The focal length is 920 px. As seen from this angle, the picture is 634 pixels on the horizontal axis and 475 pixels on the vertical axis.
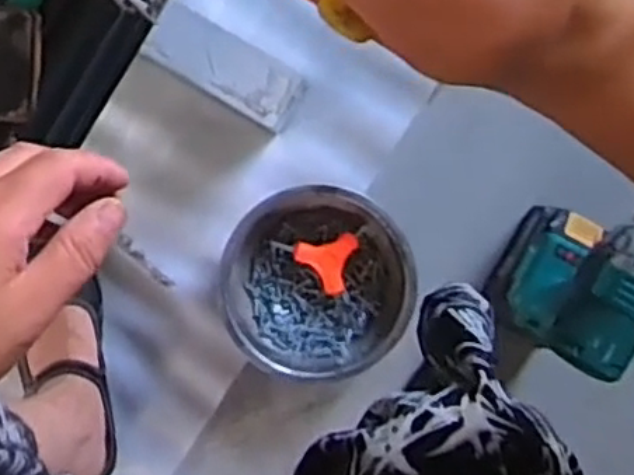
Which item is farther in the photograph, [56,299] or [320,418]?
[320,418]

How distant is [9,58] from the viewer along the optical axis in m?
0.59

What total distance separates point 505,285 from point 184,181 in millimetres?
320

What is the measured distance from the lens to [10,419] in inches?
24.07

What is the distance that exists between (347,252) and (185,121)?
0.667ft

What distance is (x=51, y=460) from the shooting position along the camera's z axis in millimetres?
737

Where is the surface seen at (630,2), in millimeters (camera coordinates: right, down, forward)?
(86, -65, 255)

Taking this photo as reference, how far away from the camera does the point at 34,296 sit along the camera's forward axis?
0.36m

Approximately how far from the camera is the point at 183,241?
0.89 meters

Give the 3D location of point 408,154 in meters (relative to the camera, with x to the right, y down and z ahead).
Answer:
(0.088, -0.080, 0.892)

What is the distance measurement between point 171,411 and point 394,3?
0.76 meters

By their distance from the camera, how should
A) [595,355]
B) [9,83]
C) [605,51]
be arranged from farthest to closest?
1. [595,355]
2. [9,83]
3. [605,51]

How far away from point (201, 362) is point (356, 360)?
15.2 centimetres

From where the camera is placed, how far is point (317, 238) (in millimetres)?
901

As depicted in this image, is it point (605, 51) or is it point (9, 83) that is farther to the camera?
point (9, 83)

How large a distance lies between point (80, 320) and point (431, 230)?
352mm

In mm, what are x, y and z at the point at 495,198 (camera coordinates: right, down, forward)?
(171, -38, 892)

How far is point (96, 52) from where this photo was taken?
693 millimetres

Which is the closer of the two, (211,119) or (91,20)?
(91,20)

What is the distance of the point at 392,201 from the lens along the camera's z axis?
0.90 m

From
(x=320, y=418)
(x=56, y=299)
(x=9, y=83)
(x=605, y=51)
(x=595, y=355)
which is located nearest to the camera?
(x=605, y=51)

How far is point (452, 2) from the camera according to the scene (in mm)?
205

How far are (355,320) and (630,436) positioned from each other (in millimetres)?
282
